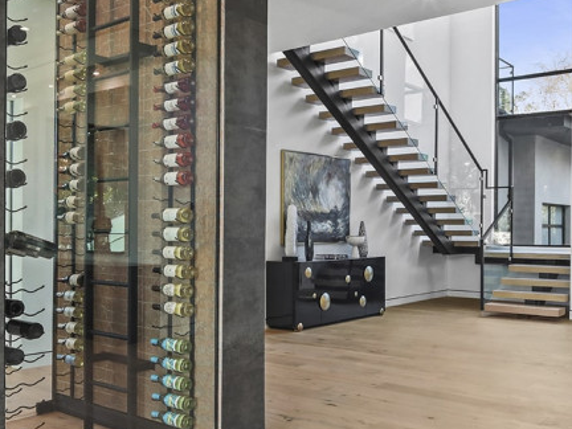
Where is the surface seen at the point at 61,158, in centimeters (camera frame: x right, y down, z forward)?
(-88, -22, 272)

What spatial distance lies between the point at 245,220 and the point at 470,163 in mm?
6764

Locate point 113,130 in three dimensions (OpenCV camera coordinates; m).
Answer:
(-0.73, -0.36, 2.94)

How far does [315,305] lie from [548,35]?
6115 millimetres

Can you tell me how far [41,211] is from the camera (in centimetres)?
259

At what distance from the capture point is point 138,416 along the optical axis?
320 centimetres

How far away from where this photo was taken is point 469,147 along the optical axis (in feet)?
33.5

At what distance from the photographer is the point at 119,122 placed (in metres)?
2.96

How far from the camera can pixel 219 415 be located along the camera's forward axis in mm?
3094

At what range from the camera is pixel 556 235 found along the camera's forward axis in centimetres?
1158

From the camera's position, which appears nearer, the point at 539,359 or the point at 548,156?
the point at 539,359

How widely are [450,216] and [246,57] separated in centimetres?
676

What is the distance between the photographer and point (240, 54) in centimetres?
321

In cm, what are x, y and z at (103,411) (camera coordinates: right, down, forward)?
(-82, 89, 310)

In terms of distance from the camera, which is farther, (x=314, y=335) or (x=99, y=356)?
(x=314, y=335)

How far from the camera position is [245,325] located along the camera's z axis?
3.21 meters

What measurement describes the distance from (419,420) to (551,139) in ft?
32.5

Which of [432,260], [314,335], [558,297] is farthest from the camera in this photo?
[432,260]

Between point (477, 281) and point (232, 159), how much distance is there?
24.9 feet

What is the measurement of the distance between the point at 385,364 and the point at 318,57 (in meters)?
3.78

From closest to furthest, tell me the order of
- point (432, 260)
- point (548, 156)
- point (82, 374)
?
point (82, 374) → point (432, 260) → point (548, 156)

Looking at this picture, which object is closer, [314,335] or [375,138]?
[314,335]

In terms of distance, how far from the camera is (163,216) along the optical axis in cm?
312
